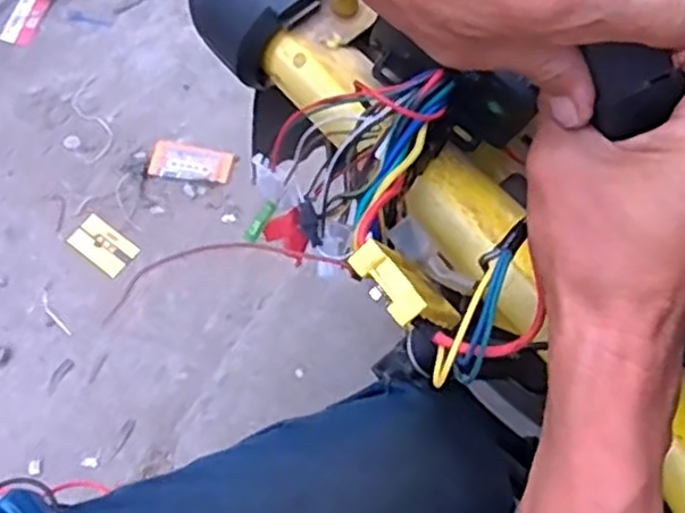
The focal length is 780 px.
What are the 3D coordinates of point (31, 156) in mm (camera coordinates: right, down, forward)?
(-427, -138, 1084)

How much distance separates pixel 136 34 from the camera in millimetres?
1144

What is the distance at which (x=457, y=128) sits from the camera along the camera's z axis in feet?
1.277

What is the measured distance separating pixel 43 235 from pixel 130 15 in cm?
35.5

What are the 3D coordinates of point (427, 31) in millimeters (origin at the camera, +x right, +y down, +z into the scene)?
(29, -78, 270)

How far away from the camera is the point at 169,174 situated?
1061 mm

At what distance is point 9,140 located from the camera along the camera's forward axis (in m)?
1.096

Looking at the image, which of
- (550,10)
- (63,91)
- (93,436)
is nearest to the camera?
(550,10)

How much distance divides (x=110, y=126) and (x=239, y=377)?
16.24 inches

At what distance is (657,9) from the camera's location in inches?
9.94

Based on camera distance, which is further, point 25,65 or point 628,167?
point 25,65

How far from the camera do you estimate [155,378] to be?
0.952 m

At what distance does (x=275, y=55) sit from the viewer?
0.416 metres

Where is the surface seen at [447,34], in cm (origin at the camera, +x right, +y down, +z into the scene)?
(3.6, -7.6, 26.8)

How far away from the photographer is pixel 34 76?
44.83 inches

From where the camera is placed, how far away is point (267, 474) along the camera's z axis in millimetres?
498

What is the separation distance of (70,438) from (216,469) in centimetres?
49.7

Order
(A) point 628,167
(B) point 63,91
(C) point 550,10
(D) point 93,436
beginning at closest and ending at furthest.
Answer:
(C) point 550,10 → (A) point 628,167 → (D) point 93,436 → (B) point 63,91

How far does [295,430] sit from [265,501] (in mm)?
63

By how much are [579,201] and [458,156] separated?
0.327ft

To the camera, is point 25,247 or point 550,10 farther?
point 25,247

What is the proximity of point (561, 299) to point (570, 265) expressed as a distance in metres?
0.014

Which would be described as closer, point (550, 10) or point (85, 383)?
point (550, 10)
